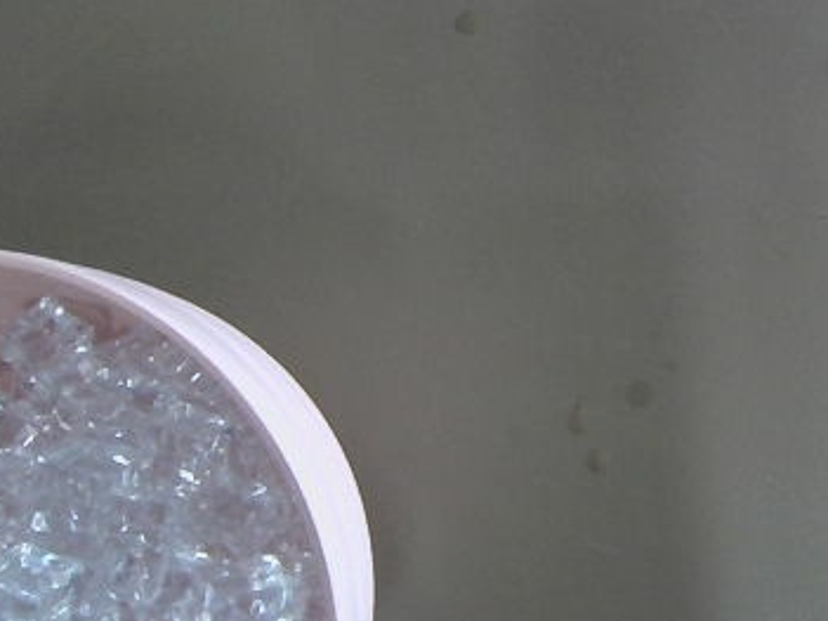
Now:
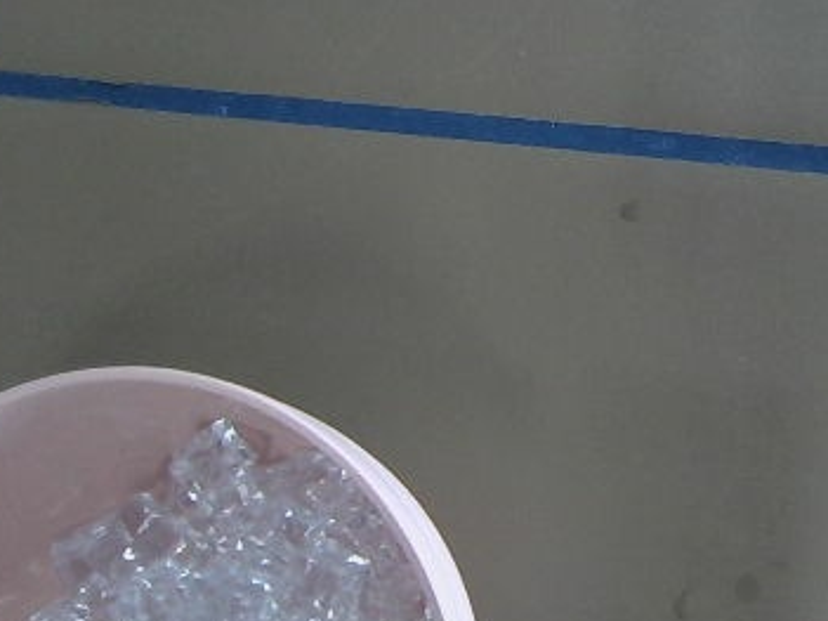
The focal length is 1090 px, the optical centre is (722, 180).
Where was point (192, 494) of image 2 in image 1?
[32, 378]
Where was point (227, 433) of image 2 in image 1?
[57, 311]
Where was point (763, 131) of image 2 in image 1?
out of view
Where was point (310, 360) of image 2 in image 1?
[147, 226]
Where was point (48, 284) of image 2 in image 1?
out of view
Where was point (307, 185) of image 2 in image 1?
[110, 39]
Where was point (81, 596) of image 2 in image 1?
out of view
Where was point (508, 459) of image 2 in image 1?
[374, 299]
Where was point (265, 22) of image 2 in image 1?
out of view
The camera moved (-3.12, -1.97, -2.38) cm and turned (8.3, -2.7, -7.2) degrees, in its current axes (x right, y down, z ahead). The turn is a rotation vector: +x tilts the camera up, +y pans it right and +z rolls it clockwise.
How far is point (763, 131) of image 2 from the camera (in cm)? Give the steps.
Same point in image 1: out of view, so can't triangulate
Depth ≈ 39.5 cm
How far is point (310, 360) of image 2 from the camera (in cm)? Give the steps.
Same point in image 1: (147, 226)
Lens distortion: small
Without the rotation = (147, 226) rotated by (-8.3, 2.7, 7.2) degrees = (194, 314)
Parallax in x = 194 - 310 = -116 px
Pixels from centre = 194 - 722 = -528 px
Depth = (focal length * move right - pixels from centre * move ahead) / parallax = (1090 * (-3.12) - (-528) * (-2.38)) / (-116) = (-3400.8 - 1256.64) / (-116) = -4657.44 / (-116) = 40.2 cm
